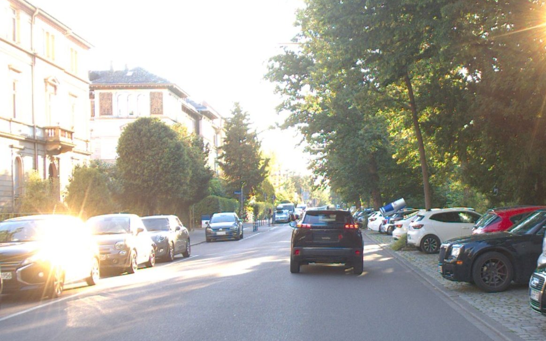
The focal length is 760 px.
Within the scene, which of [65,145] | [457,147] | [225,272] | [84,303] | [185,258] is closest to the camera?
[84,303]

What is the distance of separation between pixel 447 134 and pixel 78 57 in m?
32.6

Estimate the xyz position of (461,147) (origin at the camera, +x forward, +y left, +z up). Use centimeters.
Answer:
(2893, -732, 86)

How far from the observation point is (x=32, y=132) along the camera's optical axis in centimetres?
4496

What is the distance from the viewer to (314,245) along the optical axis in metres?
17.2

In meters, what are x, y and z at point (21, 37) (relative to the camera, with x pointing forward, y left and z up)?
(43.84, 13.84, 6.98)

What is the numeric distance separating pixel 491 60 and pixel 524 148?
4.75 metres

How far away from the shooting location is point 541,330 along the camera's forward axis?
880 centimetres

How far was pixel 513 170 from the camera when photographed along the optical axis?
2674 centimetres

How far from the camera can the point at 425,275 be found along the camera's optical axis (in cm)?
1711

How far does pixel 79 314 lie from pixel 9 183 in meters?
33.0

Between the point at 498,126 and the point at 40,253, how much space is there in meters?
18.3

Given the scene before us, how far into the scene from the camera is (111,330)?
885 centimetres

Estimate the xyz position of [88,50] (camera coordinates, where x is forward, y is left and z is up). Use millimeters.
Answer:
(55100, 12883, 7983)

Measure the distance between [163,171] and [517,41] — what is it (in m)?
23.8

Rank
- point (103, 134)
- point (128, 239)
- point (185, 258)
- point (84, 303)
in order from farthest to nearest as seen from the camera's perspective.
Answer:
point (103, 134) > point (185, 258) > point (128, 239) > point (84, 303)

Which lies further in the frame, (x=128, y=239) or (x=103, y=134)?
(x=103, y=134)

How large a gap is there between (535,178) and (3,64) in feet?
91.0

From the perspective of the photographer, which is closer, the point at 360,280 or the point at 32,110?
the point at 360,280

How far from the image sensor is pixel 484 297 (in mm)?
12201

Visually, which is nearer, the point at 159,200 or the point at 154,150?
the point at 154,150

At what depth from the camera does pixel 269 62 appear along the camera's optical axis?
57129mm

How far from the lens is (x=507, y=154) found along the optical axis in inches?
1271
